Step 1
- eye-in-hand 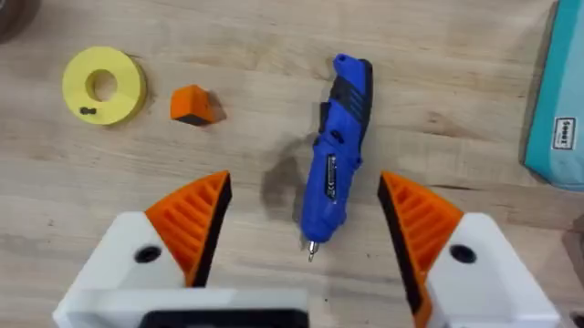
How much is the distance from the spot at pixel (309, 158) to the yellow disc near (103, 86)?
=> Roughly 0.257 m in a straight line.
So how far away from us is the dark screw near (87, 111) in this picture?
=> 0.368 m from the camera.
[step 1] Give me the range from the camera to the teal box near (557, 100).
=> Maybe 0.357 m.
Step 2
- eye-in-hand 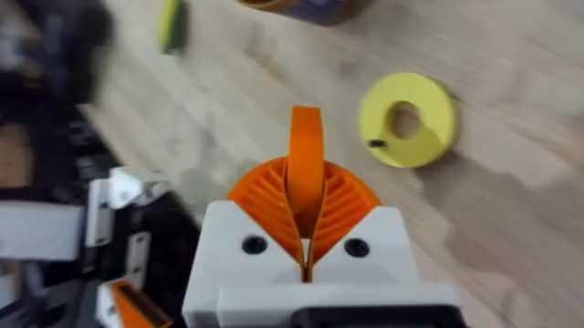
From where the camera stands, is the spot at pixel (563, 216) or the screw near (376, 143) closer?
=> Closer: the spot at pixel (563, 216)
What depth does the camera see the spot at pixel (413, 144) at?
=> The depth is 0.315 m.
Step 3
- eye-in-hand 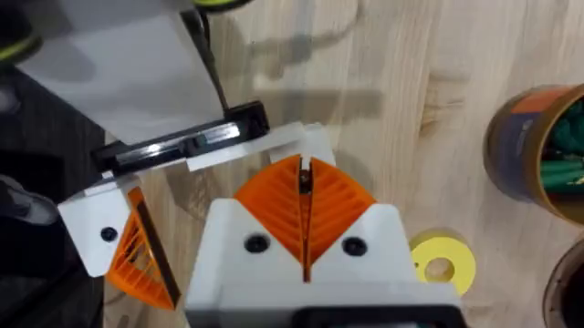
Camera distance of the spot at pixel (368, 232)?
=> Depth: 0.146 m.
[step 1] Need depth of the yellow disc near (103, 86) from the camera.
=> Maybe 0.392 m.
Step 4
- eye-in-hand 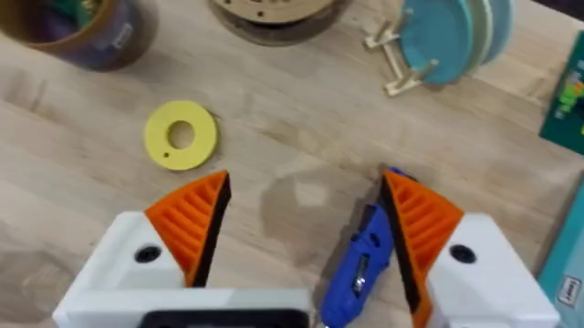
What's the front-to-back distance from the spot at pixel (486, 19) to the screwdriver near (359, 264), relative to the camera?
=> I'd say 0.061 m.
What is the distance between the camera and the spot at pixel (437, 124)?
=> 0.445 m from the camera.
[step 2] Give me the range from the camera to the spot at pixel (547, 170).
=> 0.268 m.
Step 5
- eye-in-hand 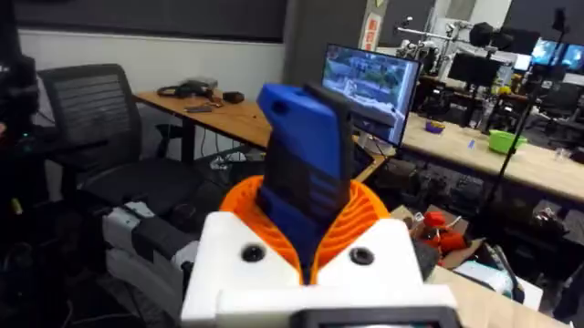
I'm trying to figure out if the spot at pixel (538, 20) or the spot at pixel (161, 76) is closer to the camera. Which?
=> The spot at pixel (161, 76) is closer.
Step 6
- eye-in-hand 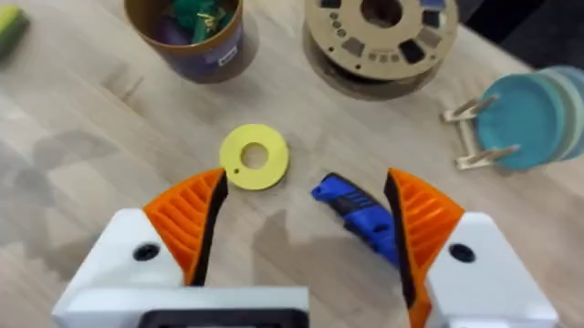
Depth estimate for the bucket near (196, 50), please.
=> 0.383 m.
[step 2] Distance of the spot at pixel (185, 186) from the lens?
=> 0.558 m or so.
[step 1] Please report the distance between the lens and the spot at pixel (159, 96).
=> Around 0.394 m.
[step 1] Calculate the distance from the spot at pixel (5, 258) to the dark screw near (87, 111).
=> That's roughly 0.208 m.
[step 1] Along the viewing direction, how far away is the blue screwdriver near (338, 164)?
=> I'd say 0.351 m.
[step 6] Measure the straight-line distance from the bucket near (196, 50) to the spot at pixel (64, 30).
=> roughly 0.246 m
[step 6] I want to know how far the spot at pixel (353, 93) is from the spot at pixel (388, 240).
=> Roughly 0.208 m in a straight line.
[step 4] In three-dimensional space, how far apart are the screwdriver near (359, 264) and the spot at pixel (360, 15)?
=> Somewhere around 0.325 m.
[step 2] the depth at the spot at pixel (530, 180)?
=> About 0.274 m.
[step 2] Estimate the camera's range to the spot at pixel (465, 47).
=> Looks like 0.300 m.
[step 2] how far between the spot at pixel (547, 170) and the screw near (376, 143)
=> 0.140 m or so.
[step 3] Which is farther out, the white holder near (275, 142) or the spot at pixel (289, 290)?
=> It's the white holder near (275, 142).
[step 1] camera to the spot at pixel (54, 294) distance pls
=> The depth is 0.398 m.
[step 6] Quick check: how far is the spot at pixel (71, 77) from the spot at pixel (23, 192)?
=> It's about 0.165 m.
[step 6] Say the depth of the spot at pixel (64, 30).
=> Close to 0.479 m.
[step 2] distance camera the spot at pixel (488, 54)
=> Estimated at 0.290 m.
